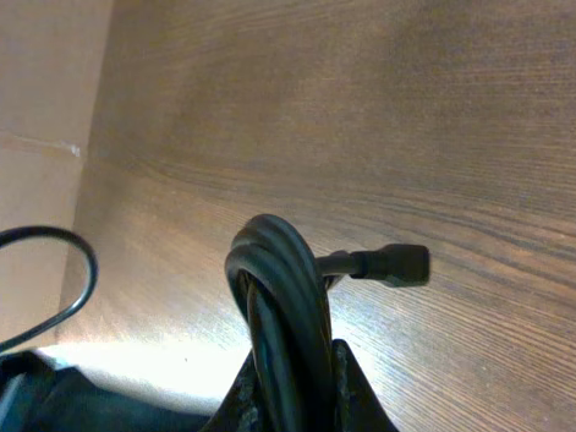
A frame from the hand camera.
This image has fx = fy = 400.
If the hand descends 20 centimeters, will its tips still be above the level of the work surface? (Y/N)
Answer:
N
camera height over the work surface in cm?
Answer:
about 21.1 centimeters
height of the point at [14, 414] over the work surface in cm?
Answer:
about 18.5 centimeters
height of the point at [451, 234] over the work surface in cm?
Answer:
about 0.0 centimeters
